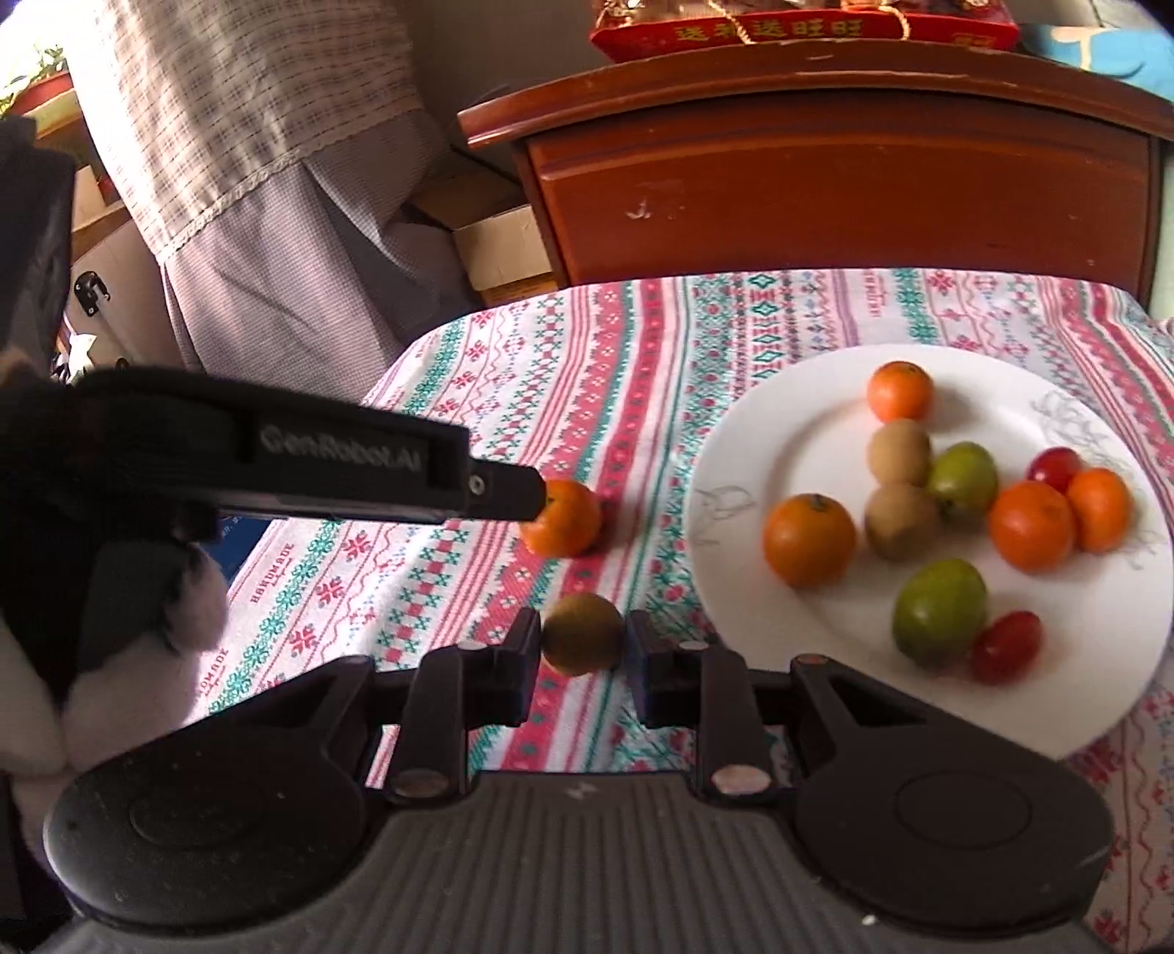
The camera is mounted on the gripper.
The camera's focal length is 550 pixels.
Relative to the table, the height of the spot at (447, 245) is 4 centimetres.
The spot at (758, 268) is 2 centimetres above the table.
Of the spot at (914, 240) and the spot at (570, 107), the spot at (570, 107) is higher.
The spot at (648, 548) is 0 centimetres above the table.
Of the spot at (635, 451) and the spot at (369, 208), the spot at (369, 208) is higher.
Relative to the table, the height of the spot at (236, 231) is 16 centimetres.
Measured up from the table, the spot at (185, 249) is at 17 centimetres.
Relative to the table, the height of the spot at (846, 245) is 3 centimetres.
